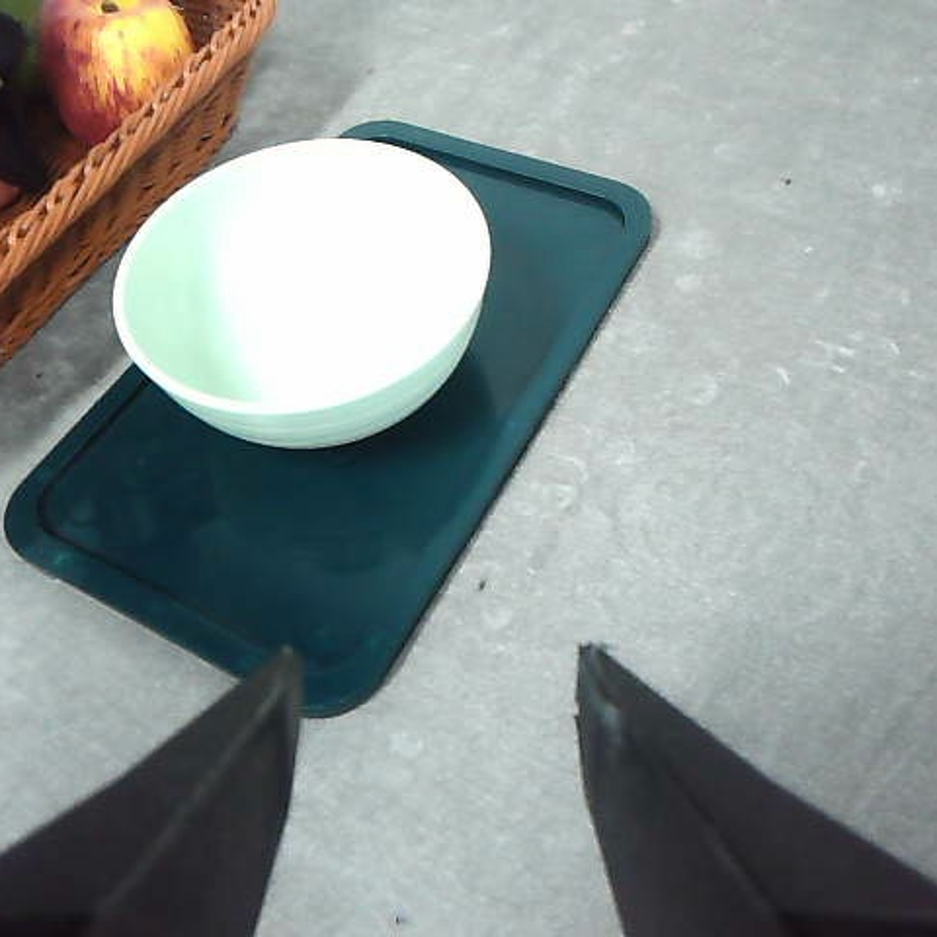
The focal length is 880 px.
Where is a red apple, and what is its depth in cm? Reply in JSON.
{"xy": [108, 49], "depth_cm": 38.2}
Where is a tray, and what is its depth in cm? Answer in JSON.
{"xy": [243, 547], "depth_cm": 32.0}
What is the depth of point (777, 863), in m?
0.073
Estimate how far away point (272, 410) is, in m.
0.279
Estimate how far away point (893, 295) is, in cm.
35.9
